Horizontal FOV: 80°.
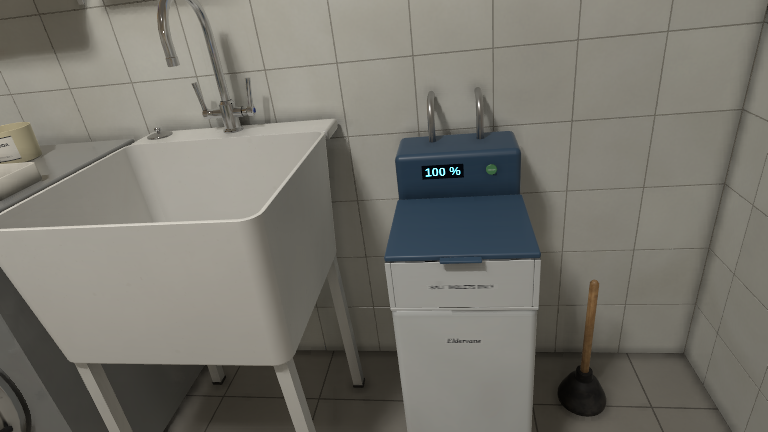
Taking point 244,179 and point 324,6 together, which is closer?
point 324,6

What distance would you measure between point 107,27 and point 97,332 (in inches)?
32.42

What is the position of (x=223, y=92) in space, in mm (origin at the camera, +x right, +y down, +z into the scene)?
(-420, -323, 1210)

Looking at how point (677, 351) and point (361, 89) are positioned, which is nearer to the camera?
point (361, 89)

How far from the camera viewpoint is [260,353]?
90.5 cm

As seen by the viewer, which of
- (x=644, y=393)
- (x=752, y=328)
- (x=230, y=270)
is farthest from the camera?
(x=644, y=393)

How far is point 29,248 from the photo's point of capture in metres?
0.83

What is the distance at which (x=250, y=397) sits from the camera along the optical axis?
1538 millimetres

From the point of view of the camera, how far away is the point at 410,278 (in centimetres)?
92.9

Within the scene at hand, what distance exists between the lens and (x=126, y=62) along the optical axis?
4.215 feet

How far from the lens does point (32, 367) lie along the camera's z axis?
1009 millimetres

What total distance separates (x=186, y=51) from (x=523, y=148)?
94.8cm

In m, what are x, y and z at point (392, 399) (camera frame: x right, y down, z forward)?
(0.027, 0.581, 1.466)

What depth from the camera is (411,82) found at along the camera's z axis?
1212mm

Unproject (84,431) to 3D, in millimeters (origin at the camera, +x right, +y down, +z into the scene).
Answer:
(-737, 530, 1138)

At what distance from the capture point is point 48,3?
1.24 meters

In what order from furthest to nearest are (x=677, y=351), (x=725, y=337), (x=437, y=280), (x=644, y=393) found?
(x=677, y=351)
(x=644, y=393)
(x=725, y=337)
(x=437, y=280)

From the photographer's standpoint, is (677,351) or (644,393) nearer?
(644,393)

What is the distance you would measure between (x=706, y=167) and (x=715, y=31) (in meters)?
0.34

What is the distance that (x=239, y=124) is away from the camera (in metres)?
1.26

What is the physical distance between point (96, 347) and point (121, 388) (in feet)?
1.28

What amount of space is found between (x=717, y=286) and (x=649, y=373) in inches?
13.79

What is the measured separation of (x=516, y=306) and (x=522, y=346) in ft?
0.35
